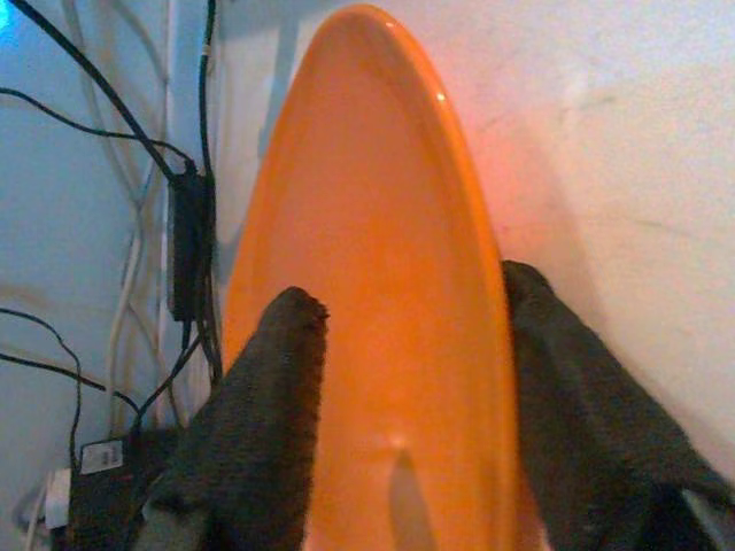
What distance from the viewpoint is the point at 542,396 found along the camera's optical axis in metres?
0.076

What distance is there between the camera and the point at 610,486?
0.199 feet

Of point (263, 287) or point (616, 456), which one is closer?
point (616, 456)

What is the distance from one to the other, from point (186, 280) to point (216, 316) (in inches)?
1.80

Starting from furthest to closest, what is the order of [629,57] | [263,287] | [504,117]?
[263,287] > [504,117] > [629,57]

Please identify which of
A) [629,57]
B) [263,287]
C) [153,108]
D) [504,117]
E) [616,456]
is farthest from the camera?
[153,108]

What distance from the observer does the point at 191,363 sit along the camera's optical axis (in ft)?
1.527

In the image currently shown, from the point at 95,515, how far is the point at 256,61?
401 mm

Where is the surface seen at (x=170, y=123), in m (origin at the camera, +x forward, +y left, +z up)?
(0.406, 0.176, 0.142)

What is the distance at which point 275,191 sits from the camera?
0.243 m

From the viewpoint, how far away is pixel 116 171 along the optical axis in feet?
1.310

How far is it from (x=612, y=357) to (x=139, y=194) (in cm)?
43.0

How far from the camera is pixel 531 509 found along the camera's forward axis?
0.260ft

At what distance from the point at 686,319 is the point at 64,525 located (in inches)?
20.19

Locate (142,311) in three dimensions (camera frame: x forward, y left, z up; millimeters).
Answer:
(453, 222, -28)

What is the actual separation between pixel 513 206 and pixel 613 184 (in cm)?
2.3

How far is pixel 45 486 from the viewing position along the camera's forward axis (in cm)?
47.7

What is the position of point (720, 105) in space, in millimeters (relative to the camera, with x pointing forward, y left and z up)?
(74, -57, 29)

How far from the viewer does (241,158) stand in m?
0.324

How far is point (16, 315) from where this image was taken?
405 mm

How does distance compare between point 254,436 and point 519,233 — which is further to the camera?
point 519,233

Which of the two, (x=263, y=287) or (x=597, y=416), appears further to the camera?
(x=263, y=287)

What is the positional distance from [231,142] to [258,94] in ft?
0.225
